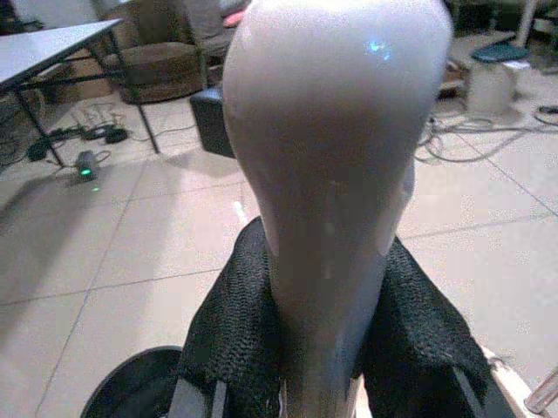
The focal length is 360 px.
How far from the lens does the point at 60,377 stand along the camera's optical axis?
88.3 cm

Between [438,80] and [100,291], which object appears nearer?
[438,80]

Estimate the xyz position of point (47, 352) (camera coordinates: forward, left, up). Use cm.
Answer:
(94.2, 62.4, -37.2)

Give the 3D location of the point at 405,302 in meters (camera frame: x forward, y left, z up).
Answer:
(0.061, -0.021, -0.016)

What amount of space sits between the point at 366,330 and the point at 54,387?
1.06 meters

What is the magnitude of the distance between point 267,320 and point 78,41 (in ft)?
4.67

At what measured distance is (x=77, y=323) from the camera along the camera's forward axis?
1.00 metres

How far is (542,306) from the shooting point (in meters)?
0.86

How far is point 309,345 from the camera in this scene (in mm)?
62

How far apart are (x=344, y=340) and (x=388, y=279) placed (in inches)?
0.54

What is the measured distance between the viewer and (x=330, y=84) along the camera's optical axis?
0.183 ft

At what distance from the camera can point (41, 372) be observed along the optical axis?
90.1cm

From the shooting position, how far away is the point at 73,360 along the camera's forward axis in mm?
914

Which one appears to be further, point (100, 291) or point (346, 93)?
point (100, 291)

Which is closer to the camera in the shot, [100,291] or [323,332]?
[323,332]

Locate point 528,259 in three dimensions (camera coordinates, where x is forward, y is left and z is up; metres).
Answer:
(0.964, -0.672, -0.129)

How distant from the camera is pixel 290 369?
0.220 ft

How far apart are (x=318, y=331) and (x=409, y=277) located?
2.0cm

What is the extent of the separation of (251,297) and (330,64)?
41 mm

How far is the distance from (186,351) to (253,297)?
0.01 meters

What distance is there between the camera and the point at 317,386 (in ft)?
0.23
